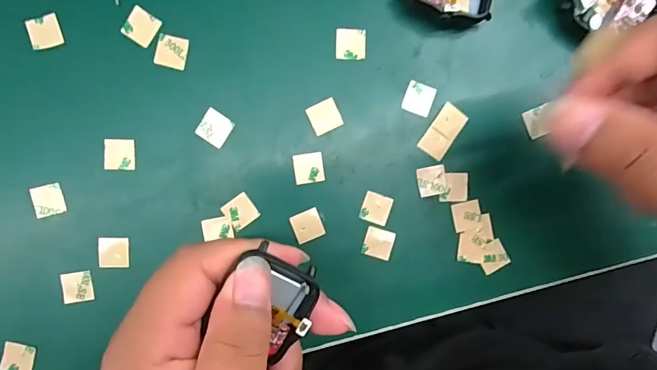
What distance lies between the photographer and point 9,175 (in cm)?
19.8

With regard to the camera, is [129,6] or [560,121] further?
[129,6]

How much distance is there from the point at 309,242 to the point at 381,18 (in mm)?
123

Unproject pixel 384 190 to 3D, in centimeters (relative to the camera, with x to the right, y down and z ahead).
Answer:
(2.9, 0.3, 22.6)

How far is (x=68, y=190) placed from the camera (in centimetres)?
20.2

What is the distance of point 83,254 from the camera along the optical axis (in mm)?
201

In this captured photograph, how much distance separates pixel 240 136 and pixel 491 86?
0.444 ft

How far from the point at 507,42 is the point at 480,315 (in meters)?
0.239

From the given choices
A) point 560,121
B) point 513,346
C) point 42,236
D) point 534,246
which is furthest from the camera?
point 513,346

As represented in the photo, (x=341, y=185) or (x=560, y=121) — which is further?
(x=341, y=185)

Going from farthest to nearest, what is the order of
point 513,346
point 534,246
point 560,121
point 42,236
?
point 513,346, point 534,246, point 42,236, point 560,121

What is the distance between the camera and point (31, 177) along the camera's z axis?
0.201m

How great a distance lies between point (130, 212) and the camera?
8.13 inches

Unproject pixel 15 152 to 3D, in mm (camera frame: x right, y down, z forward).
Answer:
(-159, -17, 199)

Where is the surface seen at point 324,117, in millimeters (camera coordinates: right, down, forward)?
(-3, -35, 222)

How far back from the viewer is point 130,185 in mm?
207

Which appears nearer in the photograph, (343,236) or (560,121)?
(560,121)

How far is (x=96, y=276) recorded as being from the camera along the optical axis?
20.2cm

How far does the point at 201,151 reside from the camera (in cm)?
21.2

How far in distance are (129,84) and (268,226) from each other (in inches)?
3.99

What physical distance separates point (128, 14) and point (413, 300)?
0.209m

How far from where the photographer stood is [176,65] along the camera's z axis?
8.30 inches
